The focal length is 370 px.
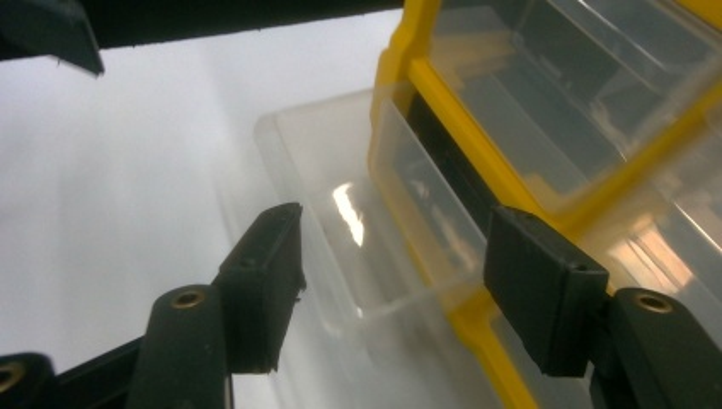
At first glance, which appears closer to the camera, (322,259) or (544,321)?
(544,321)

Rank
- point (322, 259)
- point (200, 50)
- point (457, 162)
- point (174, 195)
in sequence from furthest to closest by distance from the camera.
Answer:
point (200, 50) → point (174, 195) → point (457, 162) → point (322, 259)

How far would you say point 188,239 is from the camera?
259 mm

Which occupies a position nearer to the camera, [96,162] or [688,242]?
[688,242]

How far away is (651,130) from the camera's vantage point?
115 mm

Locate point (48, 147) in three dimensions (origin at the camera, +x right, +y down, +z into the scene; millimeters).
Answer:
(-244, -46, 287)

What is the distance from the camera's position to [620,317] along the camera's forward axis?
64 mm

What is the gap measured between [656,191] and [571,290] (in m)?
0.075

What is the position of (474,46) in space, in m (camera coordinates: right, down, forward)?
(0.056, -0.077, 0.179)

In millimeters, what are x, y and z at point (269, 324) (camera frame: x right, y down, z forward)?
(-18, 23, 73)

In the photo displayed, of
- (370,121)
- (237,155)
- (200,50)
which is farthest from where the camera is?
(200,50)

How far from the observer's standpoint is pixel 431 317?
9.64 inches

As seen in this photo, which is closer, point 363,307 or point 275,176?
point 275,176

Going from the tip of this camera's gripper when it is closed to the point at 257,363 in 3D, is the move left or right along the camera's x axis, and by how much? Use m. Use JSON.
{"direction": "left", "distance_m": 0.029}

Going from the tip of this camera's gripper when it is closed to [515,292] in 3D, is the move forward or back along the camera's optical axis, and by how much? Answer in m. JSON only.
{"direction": "back", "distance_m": 0.025}

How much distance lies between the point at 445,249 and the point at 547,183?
0.222ft

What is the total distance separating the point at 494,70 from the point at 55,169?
0.314 metres

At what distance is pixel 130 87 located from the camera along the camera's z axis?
1.084 feet

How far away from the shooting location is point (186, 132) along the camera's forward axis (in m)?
0.311

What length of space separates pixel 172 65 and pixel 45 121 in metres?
0.114

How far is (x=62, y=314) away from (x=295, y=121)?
18.5cm

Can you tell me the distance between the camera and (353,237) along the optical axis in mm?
270

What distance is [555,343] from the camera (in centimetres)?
7.3

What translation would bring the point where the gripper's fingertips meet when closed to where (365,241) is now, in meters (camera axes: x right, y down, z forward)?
(-0.005, 0.018, 0.157)

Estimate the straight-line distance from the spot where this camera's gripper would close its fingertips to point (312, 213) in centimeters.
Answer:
5.8

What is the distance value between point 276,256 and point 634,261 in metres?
0.130

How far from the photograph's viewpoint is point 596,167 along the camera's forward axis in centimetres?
13.7
